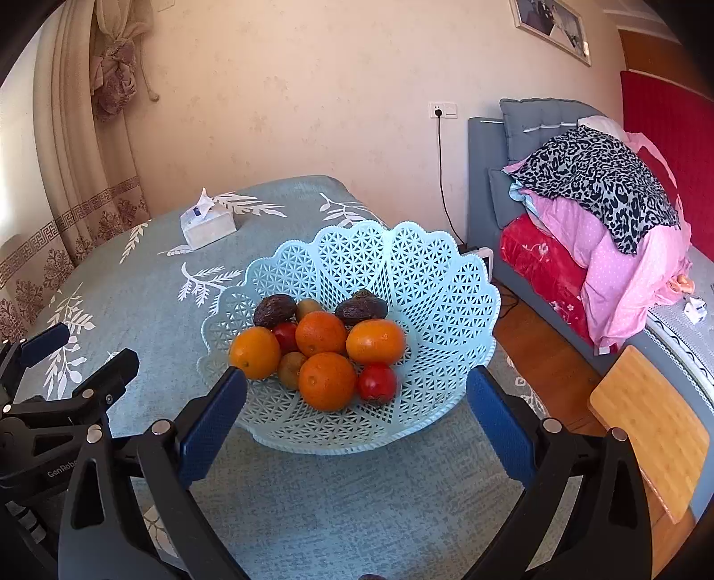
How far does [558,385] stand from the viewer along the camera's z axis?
853mm

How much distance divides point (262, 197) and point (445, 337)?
1.746 ft

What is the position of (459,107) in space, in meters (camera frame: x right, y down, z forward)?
(0.573, -1.005, 1.161)

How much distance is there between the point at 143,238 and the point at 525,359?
4.593 feet

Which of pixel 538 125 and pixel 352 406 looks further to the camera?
pixel 538 125

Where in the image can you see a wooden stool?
(652,424)

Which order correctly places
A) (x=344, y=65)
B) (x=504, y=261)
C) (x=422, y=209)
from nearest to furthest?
(x=344, y=65), (x=504, y=261), (x=422, y=209)

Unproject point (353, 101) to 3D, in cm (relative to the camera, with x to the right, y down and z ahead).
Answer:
(-0.3, -88.4, 104.3)

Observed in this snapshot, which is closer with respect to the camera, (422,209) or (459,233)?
(422,209)

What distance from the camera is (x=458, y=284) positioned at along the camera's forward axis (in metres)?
0.203

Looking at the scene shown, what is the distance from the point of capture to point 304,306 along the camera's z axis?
23.5 cm

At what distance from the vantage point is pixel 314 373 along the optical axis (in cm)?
16.6

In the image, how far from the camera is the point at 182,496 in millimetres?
39

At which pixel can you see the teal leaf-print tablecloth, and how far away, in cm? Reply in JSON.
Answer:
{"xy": [134, 285], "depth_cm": 36.1}

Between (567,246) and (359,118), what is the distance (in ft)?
3.621

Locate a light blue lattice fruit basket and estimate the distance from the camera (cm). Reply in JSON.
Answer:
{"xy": [428, 276], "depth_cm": 23.1}

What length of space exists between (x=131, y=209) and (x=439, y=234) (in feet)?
4.343

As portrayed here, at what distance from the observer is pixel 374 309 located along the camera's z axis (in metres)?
0.207

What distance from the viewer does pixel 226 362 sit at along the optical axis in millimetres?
183

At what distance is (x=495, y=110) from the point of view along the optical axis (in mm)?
1206
